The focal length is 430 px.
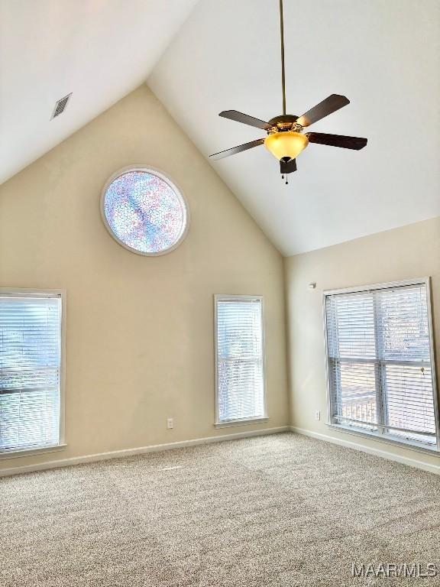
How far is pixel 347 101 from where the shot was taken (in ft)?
7.98

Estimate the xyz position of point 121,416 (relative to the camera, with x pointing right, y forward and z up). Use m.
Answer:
(-1.14, 5.00, -1.42)

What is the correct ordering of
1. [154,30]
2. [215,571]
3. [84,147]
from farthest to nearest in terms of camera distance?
[84,147]
[154,30]
[215,571]

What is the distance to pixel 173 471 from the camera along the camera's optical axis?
4469 mm

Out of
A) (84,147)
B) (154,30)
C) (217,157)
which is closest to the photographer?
(217,157)

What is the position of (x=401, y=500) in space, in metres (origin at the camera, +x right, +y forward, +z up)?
(1.50, 3.60, -1.71)

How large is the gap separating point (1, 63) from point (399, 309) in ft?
13.5

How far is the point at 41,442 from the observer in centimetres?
459

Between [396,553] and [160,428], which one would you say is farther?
[160,428]

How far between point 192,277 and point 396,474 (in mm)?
3174

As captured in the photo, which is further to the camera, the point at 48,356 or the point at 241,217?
the point at 241,217

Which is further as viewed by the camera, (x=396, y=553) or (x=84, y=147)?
(x=84, y=147)

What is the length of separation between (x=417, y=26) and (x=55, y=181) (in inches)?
148

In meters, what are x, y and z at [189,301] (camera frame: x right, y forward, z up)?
(-0.39, 5.57, -0.10)

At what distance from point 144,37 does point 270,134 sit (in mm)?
2021

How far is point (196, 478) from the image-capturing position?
4234mm

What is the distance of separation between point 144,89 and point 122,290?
2580 millimetres

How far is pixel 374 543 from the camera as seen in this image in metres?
2.87

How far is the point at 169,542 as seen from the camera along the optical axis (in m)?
2.97

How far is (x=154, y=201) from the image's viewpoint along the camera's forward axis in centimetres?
553

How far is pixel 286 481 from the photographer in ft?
13.4

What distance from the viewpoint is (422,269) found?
14.5 feet

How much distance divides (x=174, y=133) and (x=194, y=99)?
2.14 feet
